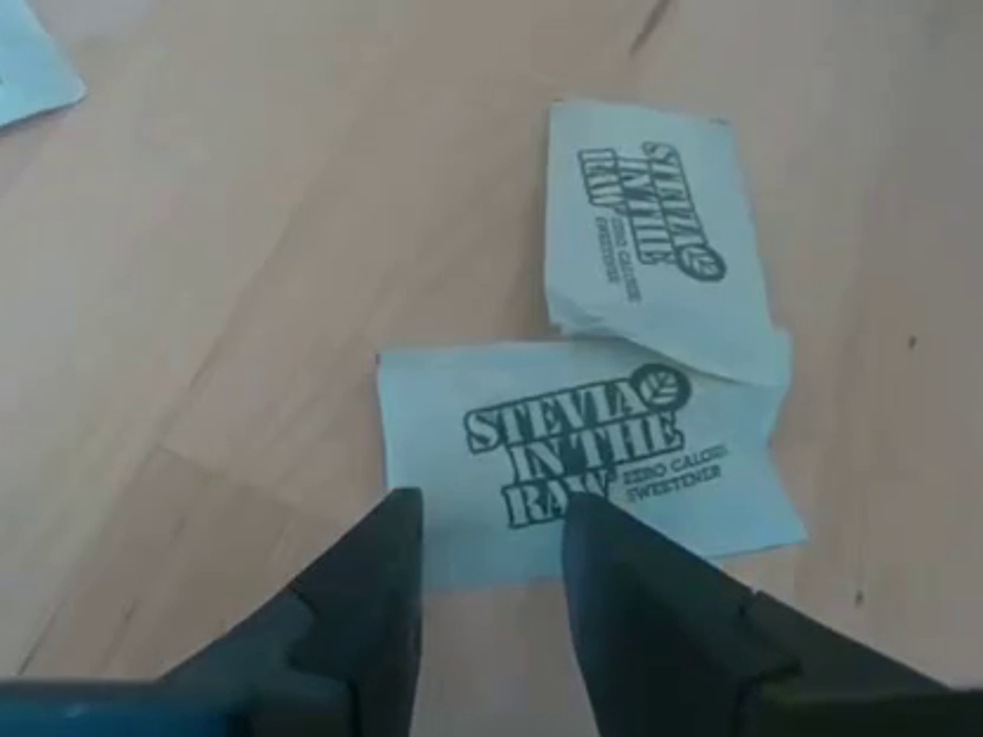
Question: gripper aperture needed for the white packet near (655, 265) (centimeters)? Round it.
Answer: Just about 4 cm.

